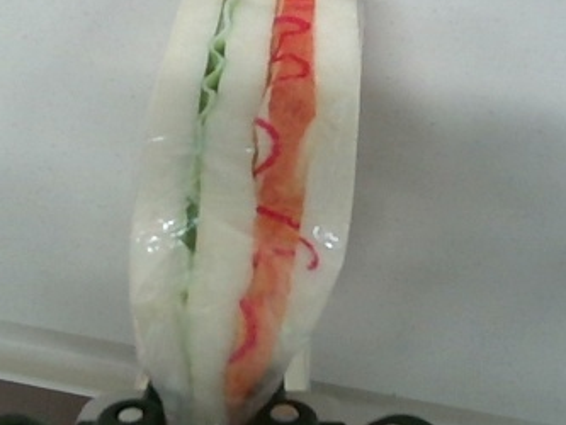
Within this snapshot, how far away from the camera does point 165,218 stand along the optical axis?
13.7 centimetres

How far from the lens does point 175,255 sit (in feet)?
0.44

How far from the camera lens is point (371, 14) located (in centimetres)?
21.5

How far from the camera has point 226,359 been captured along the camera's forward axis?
0.422 feet

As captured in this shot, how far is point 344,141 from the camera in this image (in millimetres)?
144

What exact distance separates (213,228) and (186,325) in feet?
0.07

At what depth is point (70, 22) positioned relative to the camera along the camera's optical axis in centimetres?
22.0

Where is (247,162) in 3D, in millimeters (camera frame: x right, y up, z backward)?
(-8, 11, -139)

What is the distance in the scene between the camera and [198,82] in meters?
0.15

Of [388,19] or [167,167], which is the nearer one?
[167,167]

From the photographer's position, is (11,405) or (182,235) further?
(11,405)

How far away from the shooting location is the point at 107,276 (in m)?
0.25

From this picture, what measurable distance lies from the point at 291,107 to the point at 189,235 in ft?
0.12

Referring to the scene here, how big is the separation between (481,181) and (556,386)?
0.09 m

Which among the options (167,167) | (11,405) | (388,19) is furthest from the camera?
(11,405)

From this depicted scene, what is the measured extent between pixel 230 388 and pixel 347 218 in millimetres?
41

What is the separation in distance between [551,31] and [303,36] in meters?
0.10

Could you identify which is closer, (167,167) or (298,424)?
(298,424)

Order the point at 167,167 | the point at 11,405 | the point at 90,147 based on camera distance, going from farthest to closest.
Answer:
the point at 11,405, the point at 90,147, the point at 167,167

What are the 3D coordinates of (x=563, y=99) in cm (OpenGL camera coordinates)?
(9.6, 3.9, -22.3)

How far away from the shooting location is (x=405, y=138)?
0.23 m

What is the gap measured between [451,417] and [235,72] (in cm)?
18.2

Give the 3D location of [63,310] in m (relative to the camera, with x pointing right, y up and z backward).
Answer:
(-0.086, -0.038, -0.260)
